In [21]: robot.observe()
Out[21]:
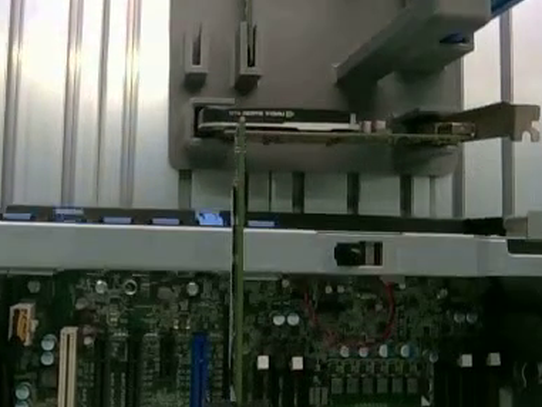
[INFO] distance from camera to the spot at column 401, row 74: 41.5 centimeters.
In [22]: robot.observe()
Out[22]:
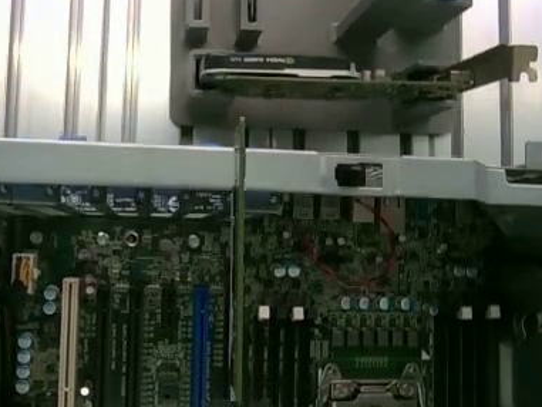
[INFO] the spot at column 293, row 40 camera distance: 40.0 centimeters.
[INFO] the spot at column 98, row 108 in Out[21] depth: 37.2 centimeters.
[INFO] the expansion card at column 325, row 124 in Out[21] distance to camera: 32.2 centimeters.
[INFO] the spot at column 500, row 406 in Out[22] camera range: 39.5 centimeters.
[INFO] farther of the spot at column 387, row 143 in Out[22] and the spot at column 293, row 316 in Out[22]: The spot at column 387, row 143 in Out[22].
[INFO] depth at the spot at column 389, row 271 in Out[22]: 38.9 centimeters.
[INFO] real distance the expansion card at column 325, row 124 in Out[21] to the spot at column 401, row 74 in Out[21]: 12.3 centimeters.
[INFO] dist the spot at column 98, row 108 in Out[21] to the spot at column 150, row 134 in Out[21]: 3.9 centimeters.
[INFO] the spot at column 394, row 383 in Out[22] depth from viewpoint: 38.0 centimeters.
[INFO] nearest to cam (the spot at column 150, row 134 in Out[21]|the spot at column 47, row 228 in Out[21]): The spot at column 47, row 228 in Out[21].
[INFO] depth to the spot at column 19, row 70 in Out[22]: 36.3 centimeters.
